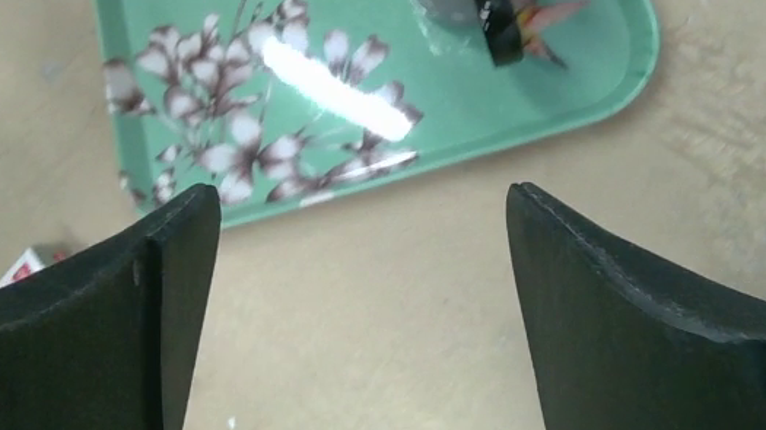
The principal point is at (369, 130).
Q1. Hey, could you tell me where the black handle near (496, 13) sits relative to the gripper camera? Give me x, y, z in cm, with the axes defined as x right, y down, z forward.
A1. (5.4, -4.9, 26.9)

